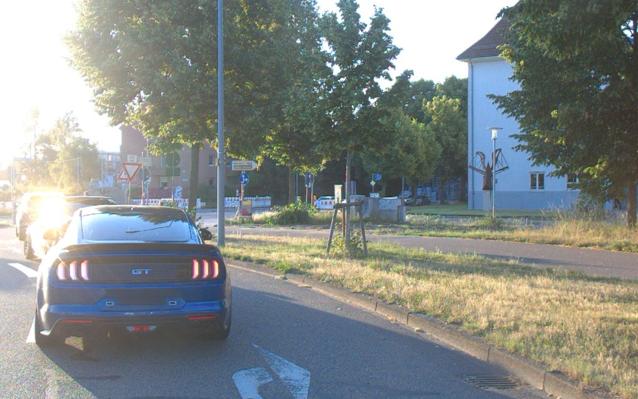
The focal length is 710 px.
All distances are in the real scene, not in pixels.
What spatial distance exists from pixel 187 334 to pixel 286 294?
5.29m

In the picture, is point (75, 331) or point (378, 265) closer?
point (75, 331)

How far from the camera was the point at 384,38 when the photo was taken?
16.2m

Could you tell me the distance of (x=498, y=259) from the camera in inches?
664

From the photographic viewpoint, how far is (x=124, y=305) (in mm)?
6292

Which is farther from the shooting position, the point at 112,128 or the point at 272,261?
the point at 112,128

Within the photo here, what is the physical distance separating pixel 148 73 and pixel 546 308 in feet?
49.4

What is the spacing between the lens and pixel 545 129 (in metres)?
20.3

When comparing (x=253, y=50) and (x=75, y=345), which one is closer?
(x=75, y=345)

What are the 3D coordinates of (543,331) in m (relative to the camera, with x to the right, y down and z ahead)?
(2.39, 1.34, 7.64)

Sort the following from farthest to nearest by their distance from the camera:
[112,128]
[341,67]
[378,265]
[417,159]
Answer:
[417,159] > [112,128] > [341,67] > [378,265]

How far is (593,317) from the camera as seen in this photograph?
27.6 ft

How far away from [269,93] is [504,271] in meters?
11.2

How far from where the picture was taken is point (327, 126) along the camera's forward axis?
1619 centimetres

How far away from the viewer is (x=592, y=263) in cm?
1546

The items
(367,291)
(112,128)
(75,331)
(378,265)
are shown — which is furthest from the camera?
(112,128)

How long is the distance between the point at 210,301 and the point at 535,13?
18.1 ft

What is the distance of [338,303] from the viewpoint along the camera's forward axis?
10757 millimetres

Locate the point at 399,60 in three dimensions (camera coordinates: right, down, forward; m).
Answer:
(1.79, -2.95, 15.78)

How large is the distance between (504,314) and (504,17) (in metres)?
3.58

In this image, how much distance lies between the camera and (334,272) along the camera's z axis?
13265 mm

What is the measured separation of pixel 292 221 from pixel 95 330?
29.3 m

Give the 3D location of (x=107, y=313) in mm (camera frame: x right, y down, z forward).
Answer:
(-1843, 950, 6175)
